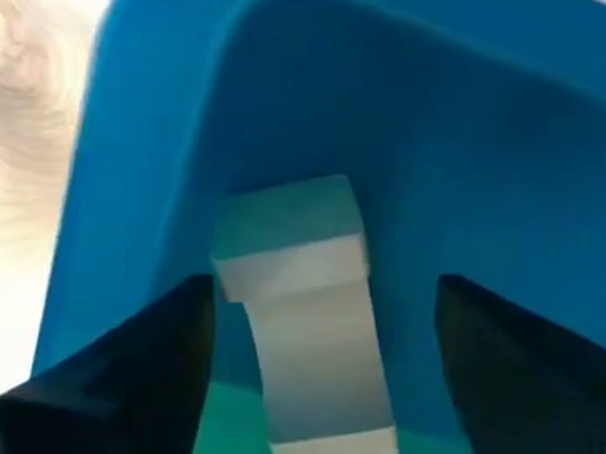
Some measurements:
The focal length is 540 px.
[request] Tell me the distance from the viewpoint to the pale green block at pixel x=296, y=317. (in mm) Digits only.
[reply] 118
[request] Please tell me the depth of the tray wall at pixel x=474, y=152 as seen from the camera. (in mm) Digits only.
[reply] 129
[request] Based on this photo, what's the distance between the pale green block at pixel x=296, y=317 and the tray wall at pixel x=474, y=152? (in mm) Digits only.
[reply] 57
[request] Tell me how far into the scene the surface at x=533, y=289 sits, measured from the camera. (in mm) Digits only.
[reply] 148
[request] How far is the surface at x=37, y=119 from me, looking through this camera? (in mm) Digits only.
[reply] 118
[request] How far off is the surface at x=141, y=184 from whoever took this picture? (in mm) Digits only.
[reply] 127
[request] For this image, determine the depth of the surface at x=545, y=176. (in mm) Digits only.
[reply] 133
